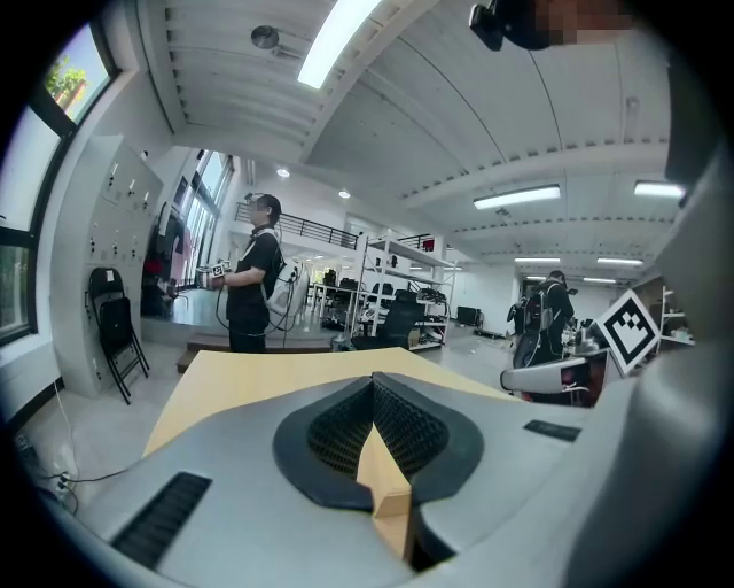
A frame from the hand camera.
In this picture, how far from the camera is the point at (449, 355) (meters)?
3.03m.
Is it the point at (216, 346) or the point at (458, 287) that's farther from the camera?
The point at (458, 287).
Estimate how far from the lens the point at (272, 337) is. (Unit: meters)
2.03m.
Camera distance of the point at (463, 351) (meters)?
3.29m.
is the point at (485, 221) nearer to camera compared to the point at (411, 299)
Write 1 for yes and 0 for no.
0
